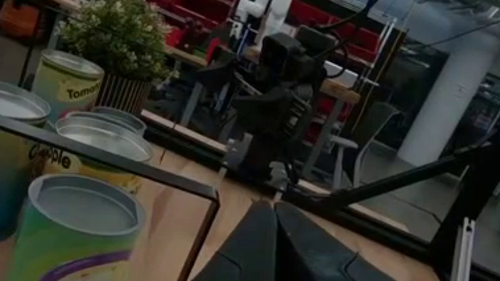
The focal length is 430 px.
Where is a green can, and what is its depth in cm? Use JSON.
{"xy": [69, 77], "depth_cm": 44.9}
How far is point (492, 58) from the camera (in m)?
4.546
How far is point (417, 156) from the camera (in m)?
4.878
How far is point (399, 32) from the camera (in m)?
4.642
